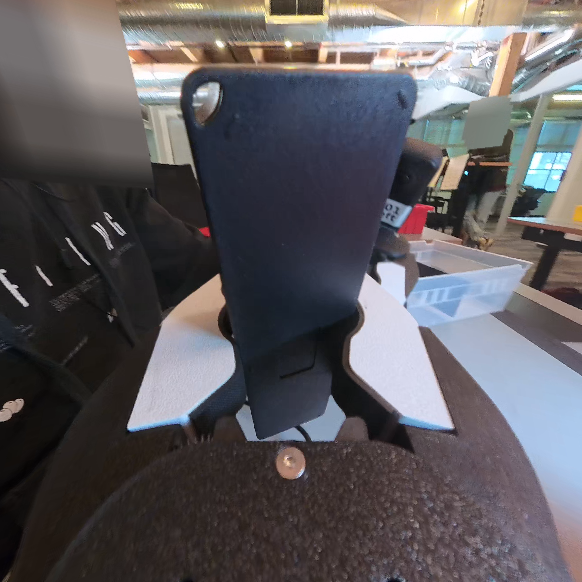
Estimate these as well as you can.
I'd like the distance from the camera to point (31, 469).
19.6 centimeters.
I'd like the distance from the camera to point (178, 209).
114.5 centimeters.
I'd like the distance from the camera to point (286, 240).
6.4 centimeters.
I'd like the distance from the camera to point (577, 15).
271.6 centimeters.
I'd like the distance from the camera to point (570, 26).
279.9 centimeters.
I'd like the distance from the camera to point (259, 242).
6.2 centimeters.
